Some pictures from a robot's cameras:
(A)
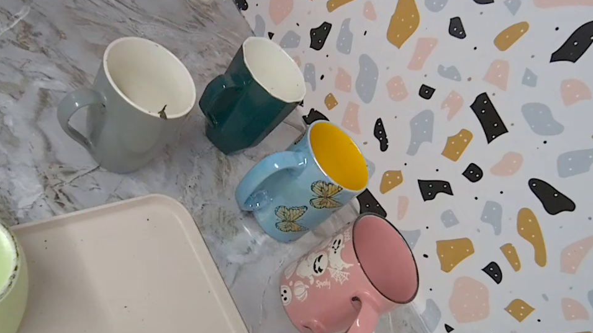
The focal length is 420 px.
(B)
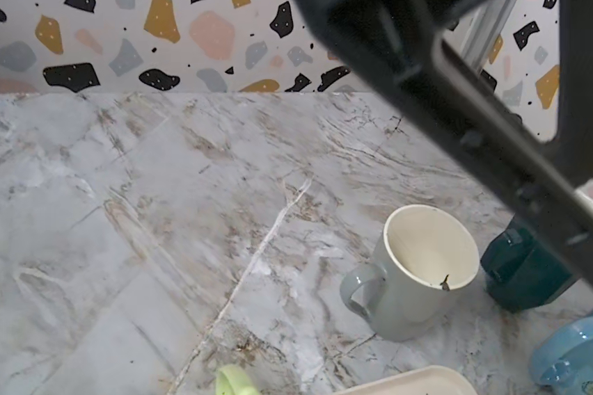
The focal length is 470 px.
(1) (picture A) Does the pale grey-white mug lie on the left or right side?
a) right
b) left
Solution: b) left
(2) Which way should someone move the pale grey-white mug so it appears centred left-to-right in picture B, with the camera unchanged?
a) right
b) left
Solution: b) left
